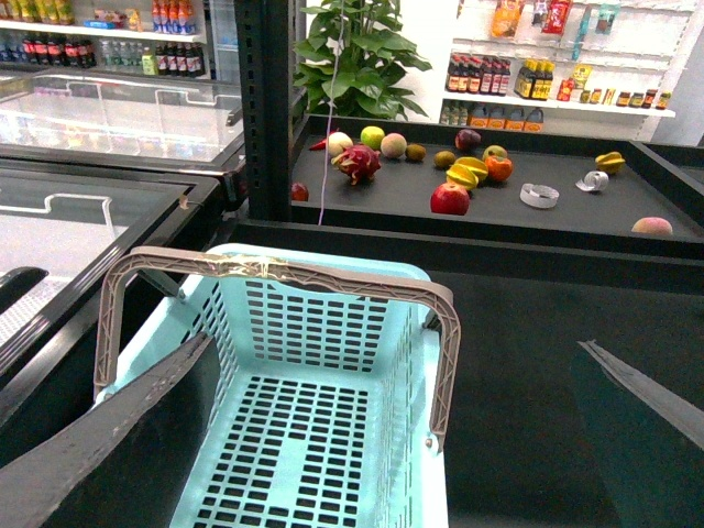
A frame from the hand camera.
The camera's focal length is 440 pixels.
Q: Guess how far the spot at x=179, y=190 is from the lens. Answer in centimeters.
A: 81.5cm from the camera.
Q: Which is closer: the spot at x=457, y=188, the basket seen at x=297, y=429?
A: Pretty sure it's the basket seen at x=297, y=429.
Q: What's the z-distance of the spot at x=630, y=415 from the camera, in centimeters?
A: 8.2cm or so.
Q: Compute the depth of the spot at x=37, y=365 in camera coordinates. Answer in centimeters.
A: It's roughly 44.5cm from the lens.
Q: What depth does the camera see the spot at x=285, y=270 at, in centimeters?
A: It's roughly 33.1cm from the lens.
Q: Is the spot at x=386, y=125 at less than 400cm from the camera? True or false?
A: True
